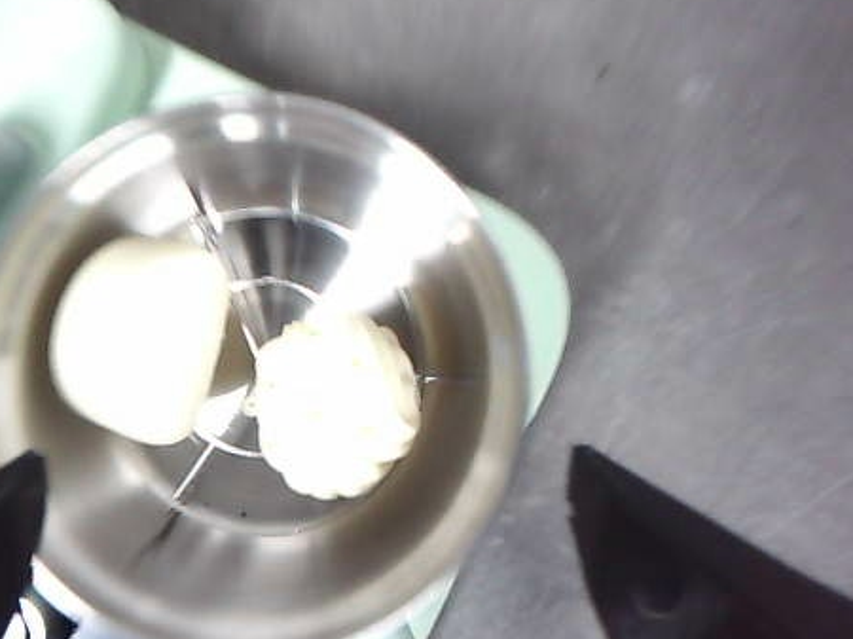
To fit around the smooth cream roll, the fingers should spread 2.0 inches.
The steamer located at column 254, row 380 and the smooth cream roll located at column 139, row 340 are 1.7 inches apart.
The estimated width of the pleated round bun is 1.9 inches.
